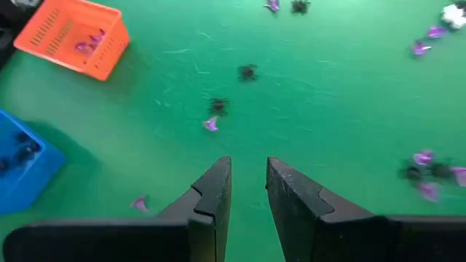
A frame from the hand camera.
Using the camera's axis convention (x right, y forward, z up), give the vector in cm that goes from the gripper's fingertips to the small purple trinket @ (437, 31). (28.1, 22.3, 15.7)
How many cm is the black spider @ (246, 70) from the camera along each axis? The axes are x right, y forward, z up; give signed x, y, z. (2.2, 36.3, 9.0)
